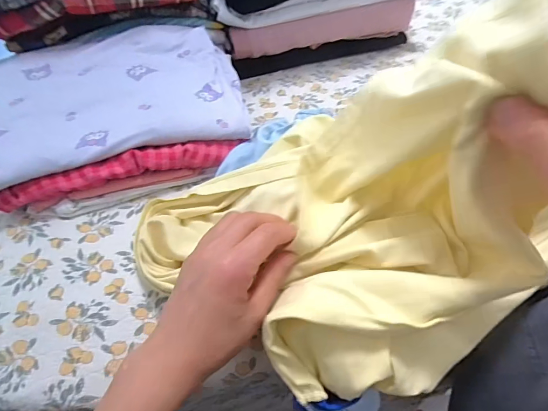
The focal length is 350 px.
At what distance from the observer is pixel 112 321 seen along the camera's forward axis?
30.7cm

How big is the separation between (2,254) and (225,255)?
26.8cm

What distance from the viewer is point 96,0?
429 mm

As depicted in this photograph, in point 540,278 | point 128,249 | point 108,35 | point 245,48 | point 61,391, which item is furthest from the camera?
point 245,48

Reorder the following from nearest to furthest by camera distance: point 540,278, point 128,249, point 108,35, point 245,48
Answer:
point 540,278, point 128,249, point 108,35, point 245,48

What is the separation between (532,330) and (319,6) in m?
0.495

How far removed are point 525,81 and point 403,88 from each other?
71 mm

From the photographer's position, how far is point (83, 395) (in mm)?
282

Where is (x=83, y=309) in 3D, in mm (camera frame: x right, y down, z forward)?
(-172, 94, 311)

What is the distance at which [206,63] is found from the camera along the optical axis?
0.460 meters

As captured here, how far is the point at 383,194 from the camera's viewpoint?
30.0cm

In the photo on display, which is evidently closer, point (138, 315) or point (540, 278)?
point (540, 278)

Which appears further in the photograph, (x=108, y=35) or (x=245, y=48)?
(x=245, y=48)

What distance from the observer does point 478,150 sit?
21.3 centimetres

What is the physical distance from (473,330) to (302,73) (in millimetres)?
419

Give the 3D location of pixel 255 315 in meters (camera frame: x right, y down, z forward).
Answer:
(-0.013, 0.079, 0.252)

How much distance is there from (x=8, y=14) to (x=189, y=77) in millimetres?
221

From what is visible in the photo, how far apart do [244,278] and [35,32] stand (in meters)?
0.428

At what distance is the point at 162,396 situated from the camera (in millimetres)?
215

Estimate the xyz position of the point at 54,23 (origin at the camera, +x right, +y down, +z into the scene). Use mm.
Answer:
(-279, -232, 436)

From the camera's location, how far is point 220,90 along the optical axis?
439mm

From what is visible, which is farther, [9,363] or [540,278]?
[9,363]

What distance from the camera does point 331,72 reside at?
1.841 feet
